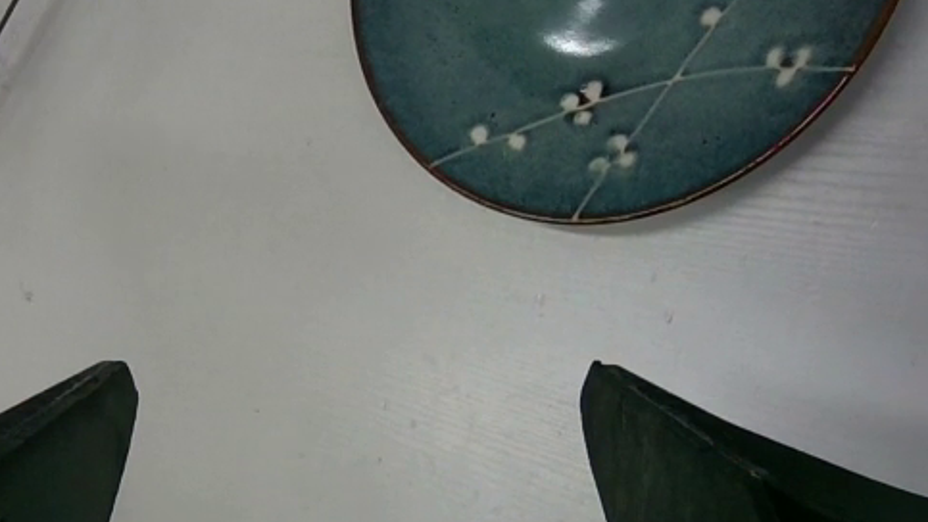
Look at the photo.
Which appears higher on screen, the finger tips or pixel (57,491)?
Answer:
The finger tips.
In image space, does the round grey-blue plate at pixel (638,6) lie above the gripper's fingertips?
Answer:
Yes.
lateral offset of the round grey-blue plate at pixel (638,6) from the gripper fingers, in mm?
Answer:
Right 109 mm.
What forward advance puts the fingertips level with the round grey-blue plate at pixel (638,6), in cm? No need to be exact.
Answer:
18 cm.
